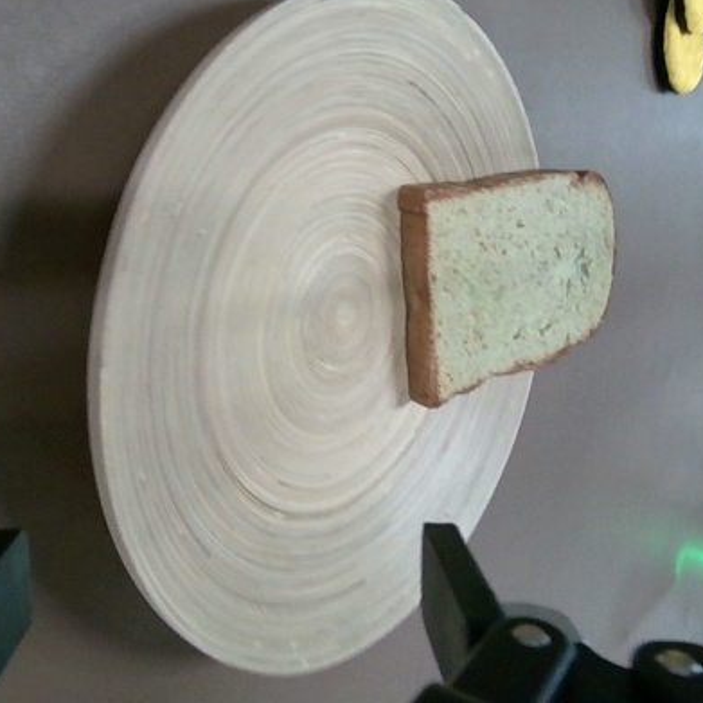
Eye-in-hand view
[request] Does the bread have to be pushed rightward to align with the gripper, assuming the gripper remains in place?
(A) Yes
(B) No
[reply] (B) No
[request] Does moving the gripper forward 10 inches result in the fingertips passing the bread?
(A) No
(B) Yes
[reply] (B) Yes
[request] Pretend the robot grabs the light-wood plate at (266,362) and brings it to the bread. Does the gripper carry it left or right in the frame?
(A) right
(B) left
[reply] (A) right
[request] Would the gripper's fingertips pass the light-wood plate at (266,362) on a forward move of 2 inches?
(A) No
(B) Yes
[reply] (A) No
